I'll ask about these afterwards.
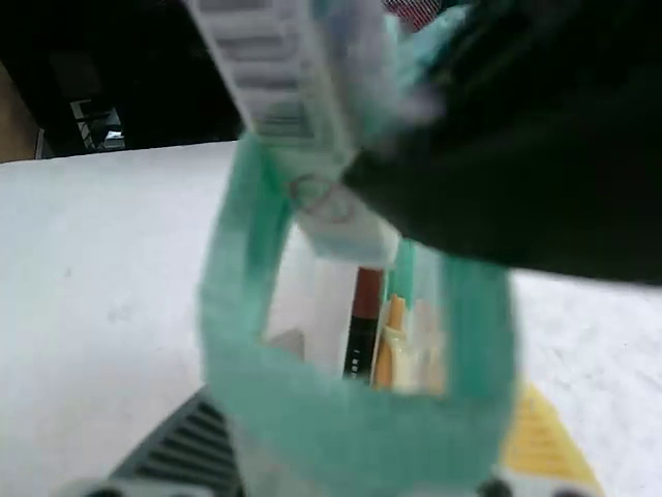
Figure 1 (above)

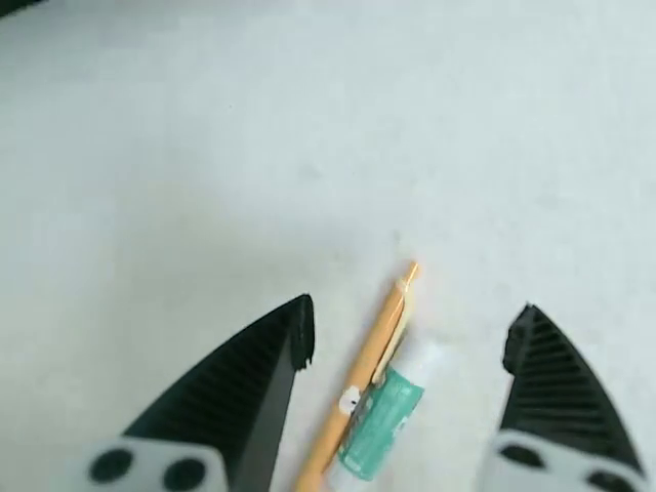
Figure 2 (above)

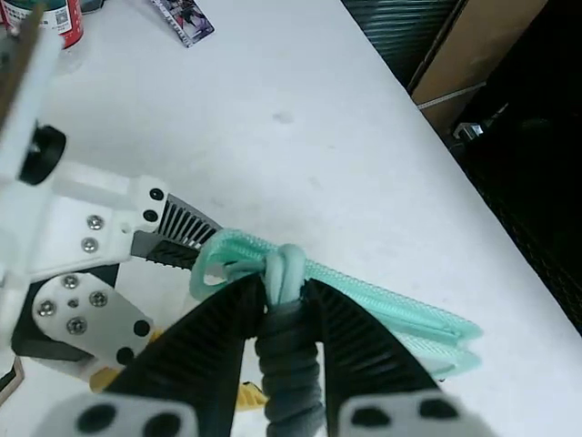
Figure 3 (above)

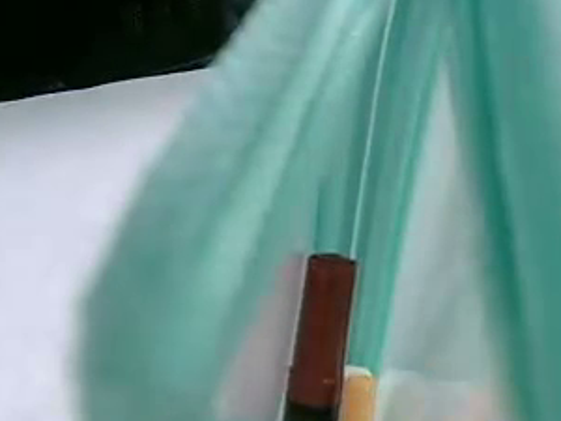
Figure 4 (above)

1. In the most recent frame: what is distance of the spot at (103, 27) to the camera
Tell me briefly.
About 24.8 in.
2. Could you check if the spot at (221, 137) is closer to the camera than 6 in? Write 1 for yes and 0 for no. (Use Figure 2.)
0
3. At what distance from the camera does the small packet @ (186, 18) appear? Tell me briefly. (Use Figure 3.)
About 18.8 in.
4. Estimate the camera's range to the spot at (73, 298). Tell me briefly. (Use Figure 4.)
Depth: 13.9 in.
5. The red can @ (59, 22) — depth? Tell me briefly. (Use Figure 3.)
Estimated at 13.9 in.
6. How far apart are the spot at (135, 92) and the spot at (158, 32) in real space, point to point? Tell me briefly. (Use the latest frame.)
Roughly 6.9 in in a straight line.
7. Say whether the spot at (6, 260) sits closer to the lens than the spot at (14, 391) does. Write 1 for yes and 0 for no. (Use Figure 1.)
0
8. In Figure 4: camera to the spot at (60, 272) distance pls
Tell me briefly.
Depth: 14.4 in.
